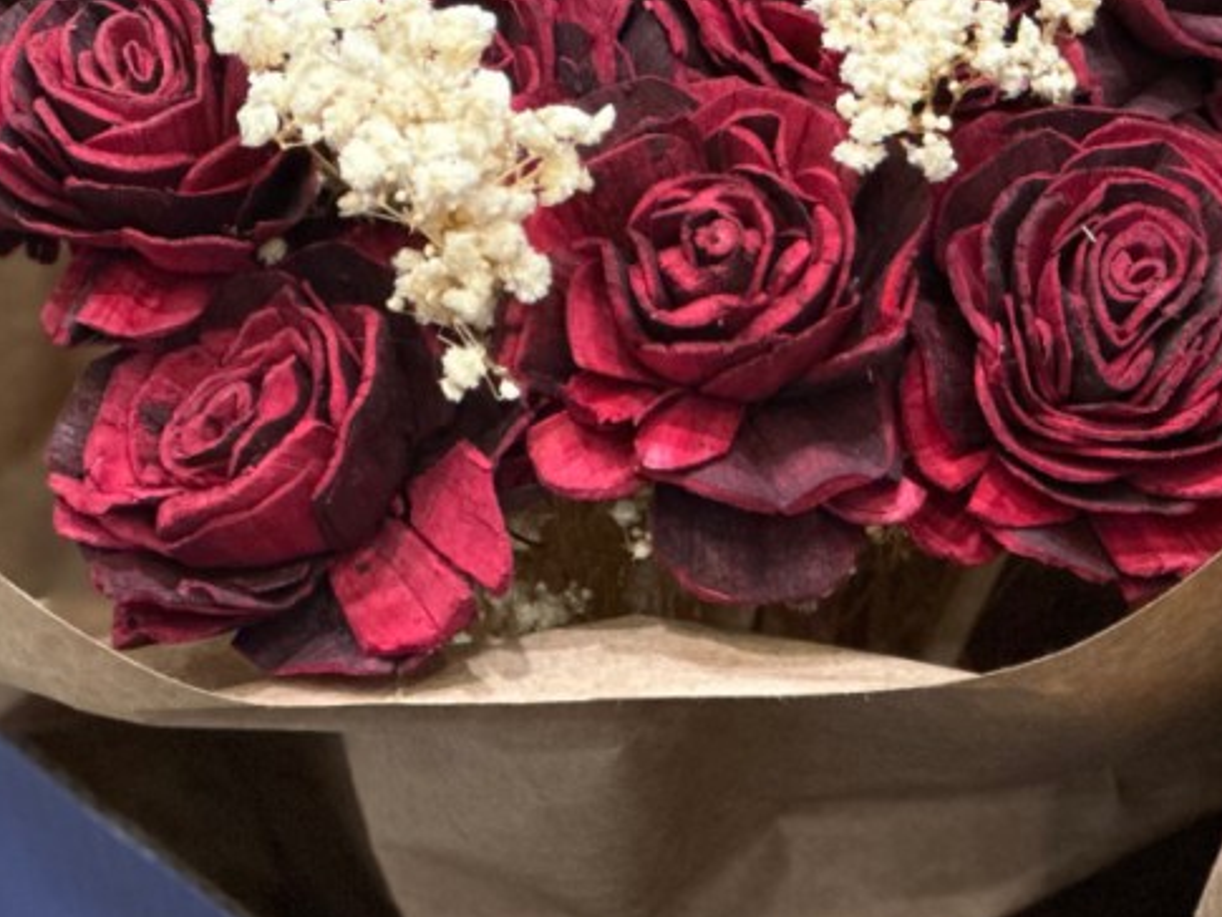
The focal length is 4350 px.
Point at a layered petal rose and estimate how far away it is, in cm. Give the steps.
Position in the image: (729, 338)
Endpoints: (706, 81), (749, 603)
Span in pixels = sqrt((749 - 706)^2 + (603 - 81)^2) = 524 px
Actual span ≈ 7.6 cm
Depth = focal length * actual span / span in pixels = 4350 * 7.6 / 524 = 63.1 cm
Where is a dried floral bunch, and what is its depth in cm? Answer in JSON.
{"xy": [706, 129], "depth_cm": 64.8}
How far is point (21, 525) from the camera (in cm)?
83.7
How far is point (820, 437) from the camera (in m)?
0.64
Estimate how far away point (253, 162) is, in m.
0.66
